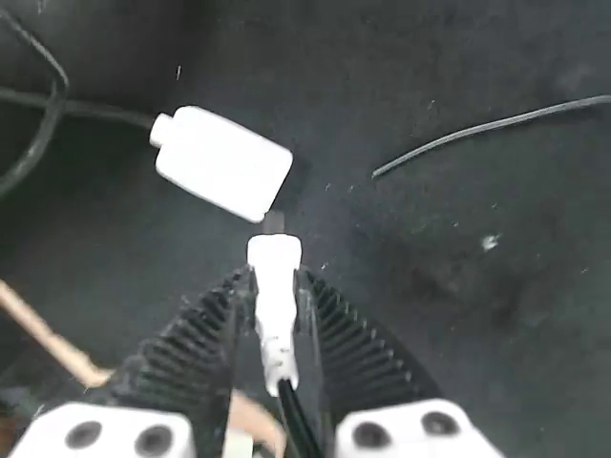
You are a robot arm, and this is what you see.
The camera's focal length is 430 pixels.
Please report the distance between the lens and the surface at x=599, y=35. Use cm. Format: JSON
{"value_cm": 18}

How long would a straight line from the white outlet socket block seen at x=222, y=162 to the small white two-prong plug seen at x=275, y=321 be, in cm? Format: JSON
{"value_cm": 8}

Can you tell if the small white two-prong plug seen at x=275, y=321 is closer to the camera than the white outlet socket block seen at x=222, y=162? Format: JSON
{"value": true}

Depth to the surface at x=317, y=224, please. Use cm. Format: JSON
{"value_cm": 20}

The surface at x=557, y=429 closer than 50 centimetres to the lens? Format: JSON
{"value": true}

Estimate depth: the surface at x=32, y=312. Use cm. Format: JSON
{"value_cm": 21}

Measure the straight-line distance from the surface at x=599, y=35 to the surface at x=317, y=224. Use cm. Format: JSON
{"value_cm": 14}

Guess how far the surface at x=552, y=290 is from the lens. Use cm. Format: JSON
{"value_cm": 21}

